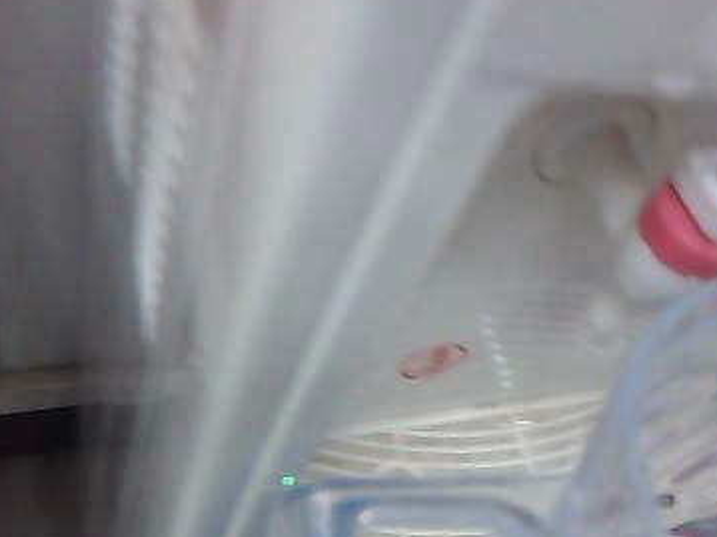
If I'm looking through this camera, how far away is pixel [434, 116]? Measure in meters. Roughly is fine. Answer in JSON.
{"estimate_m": 0.15}

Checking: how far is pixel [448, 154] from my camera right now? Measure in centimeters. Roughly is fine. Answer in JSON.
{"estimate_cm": 16}

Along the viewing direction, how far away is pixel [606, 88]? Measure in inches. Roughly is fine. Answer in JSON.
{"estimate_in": 6}

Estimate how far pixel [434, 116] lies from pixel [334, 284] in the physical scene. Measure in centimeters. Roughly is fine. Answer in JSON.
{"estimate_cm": 5}

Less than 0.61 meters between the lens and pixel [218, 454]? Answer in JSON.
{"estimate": true}

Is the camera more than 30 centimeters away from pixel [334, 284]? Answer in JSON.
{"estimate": false}

